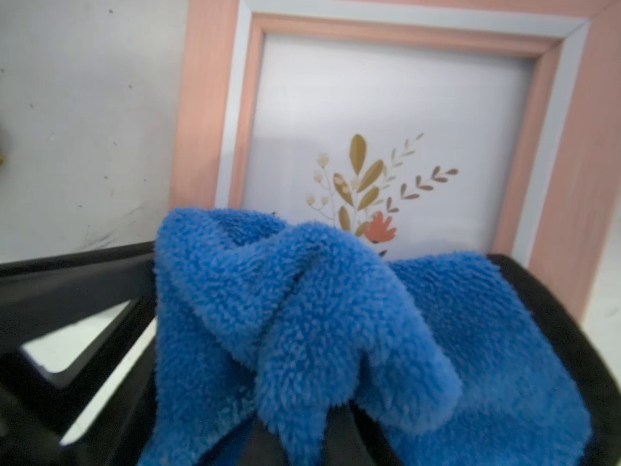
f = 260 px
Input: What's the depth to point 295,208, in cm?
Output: 11.1 cm.
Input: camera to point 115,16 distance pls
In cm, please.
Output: 11.4 cm.
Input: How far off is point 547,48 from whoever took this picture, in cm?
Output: 9.2 cm.
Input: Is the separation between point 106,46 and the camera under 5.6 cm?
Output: No.
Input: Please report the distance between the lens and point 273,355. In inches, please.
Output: 2.7 in.
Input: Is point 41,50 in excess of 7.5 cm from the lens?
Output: Yes.
